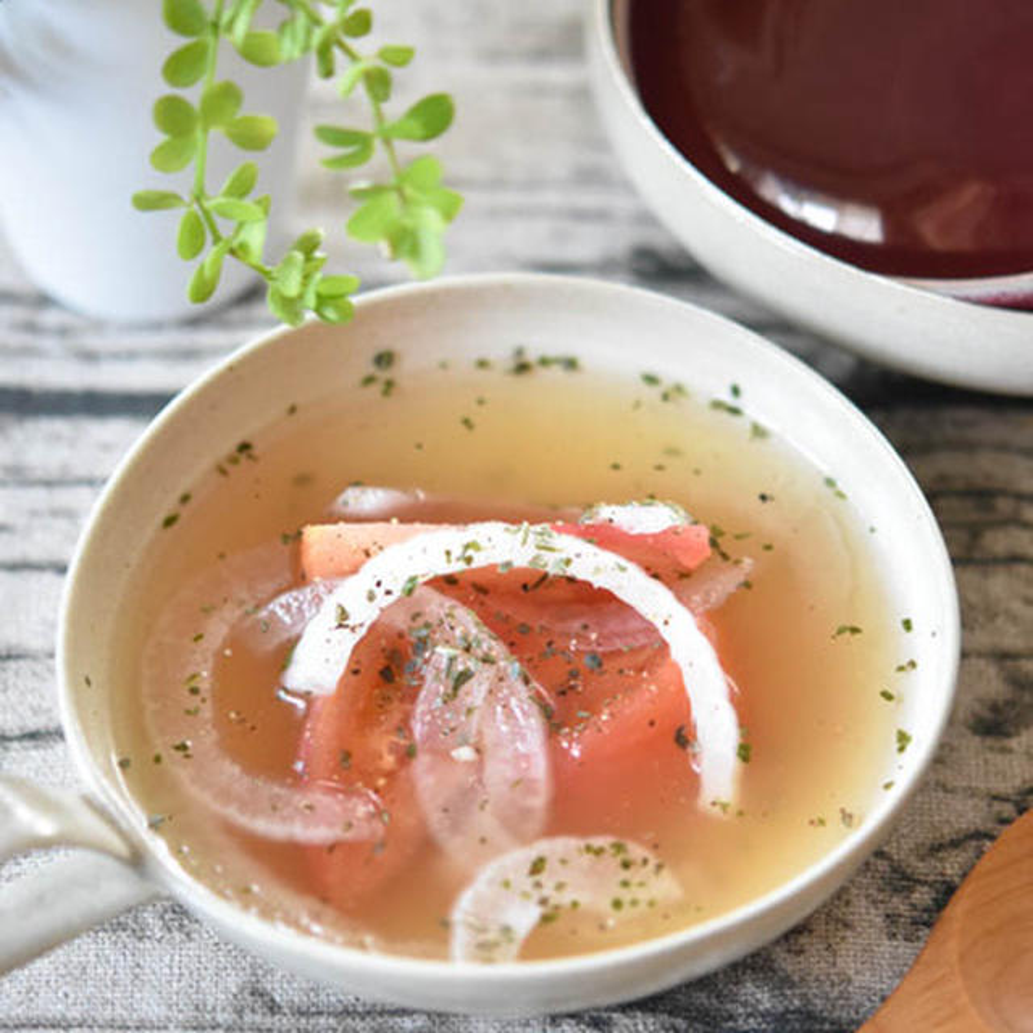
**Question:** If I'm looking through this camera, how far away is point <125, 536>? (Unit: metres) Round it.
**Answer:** 0.36 metres

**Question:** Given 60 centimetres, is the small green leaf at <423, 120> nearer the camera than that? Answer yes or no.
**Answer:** yes

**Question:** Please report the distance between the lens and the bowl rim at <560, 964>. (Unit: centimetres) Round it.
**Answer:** 30 centimetres

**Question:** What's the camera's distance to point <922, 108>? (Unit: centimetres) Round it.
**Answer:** 41 centimetres

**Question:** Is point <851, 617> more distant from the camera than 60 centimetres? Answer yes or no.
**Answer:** no

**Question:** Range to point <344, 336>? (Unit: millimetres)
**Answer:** 393 millimetres

